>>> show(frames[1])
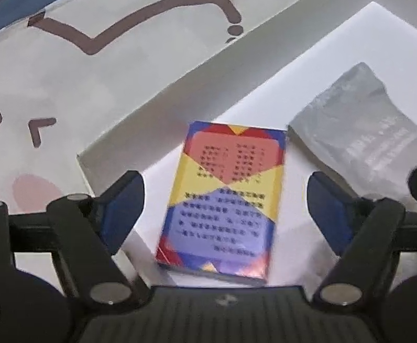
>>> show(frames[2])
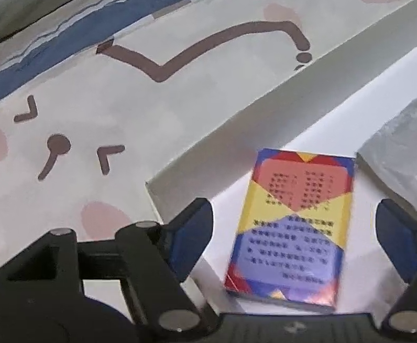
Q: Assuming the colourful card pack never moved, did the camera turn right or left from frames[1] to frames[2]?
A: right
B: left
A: B: left
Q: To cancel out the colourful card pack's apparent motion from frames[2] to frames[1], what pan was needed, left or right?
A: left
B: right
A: A: left
